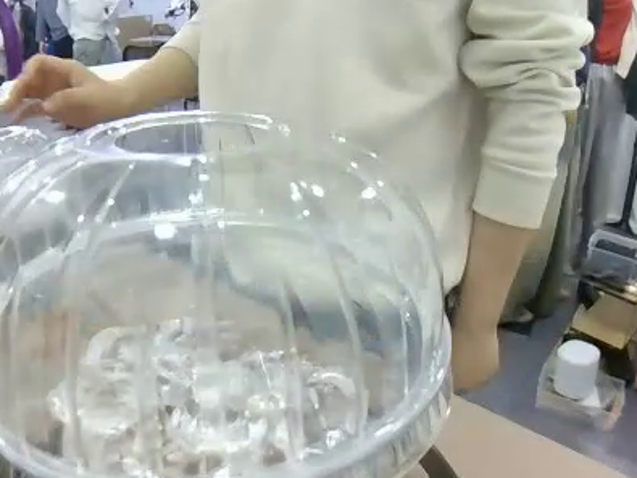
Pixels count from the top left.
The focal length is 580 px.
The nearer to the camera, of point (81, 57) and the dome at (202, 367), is the dome at (202, 367).
